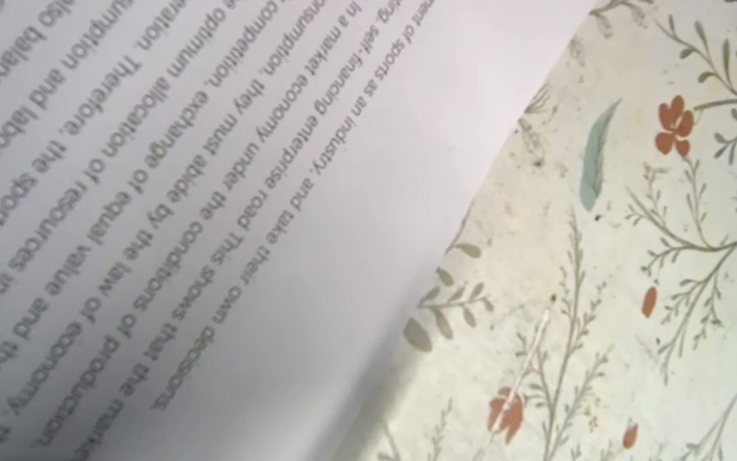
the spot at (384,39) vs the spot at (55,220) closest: the spot at (55,220)
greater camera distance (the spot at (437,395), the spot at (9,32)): the spot at (437,395)
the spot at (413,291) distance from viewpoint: 5.2 inches
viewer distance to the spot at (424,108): 5.1 inches
